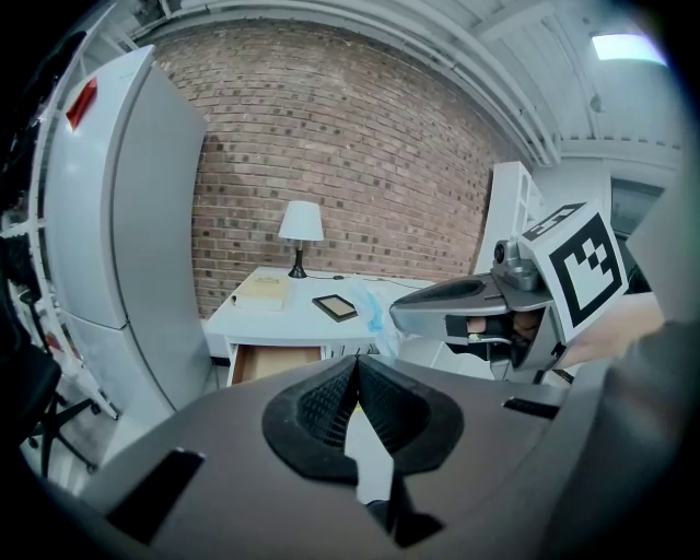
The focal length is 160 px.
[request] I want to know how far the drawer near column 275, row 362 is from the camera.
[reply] From where the picture was taken, the drawer near column 275, row 362 is about 54.0 cm away.
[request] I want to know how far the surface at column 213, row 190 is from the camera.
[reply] From where the picture was taken, the surface at column 213, row 190 is about 65.9 cm away.
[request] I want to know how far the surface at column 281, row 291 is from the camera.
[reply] From where the picture was taken, the surface at column 281, row 291 is about 52.7 cm away.
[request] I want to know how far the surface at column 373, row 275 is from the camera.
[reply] From where the picture was taken, the surface at column 373, row 275 is about 111.2 cm away.
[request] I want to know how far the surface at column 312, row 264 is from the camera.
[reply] From where the picture was taken, the surface at column 312, row 264 is about 96.2 cm away.
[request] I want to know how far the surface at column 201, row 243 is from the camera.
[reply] From where the picture was taken, the surface at column 201, row 243 is about 71.8 cm away.
